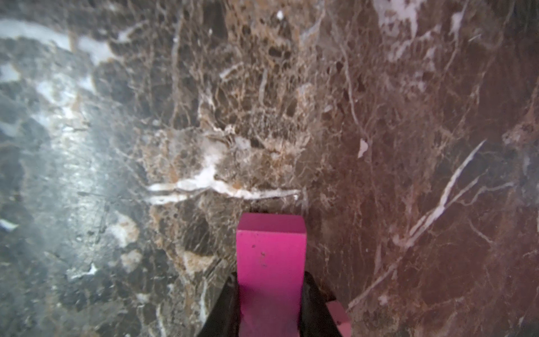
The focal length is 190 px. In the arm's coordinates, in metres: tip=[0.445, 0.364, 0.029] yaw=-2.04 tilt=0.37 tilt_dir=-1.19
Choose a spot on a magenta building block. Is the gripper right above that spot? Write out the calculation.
Magenta building block: pixel (271, 256)
Where the gripper would land: (268, 281)
Error right in the image ≈ -0.002 m
Error up in the image ≈ 0.019 m
Image right, in the arm's axes = (cos(yaw), sin(yaw)) = (cos(-2.04), sin(-2.04)) = (-0.452, -0.892)
Image up, in the arm's axes = (-sin(yaw), cos(yaw)) = (0.892, -0.452)
Move = error right × image right + error up × image up = -0.002 × (-0.452, -0.892) + 0.019 × (0.892, -0.452) = (0.018, -0.007) m
Goal = tip + move = (0.445, 0.364) + (0.018, -0.007) = (0.463, 0.357) m
Length of the move = √(0.018² + (-0.007)²) = 0.019 m
Lined up (within 0.02 m)? 0.019 < 0.02, so yes
